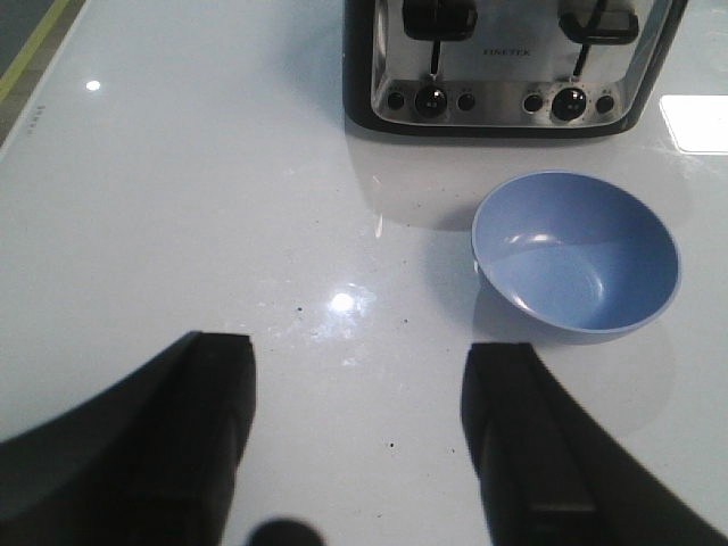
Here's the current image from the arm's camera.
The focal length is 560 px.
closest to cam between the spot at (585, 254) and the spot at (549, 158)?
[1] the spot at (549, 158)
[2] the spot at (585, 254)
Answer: [2]
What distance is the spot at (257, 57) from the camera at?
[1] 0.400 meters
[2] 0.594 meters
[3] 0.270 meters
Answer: [2]
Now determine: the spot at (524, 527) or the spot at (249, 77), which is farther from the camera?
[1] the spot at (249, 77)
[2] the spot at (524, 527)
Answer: [1]
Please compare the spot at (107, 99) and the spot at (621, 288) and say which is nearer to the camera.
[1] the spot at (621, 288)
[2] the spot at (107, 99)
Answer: [1]
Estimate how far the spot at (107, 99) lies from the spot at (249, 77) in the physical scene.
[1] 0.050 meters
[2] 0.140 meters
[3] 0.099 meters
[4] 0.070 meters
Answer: [2]
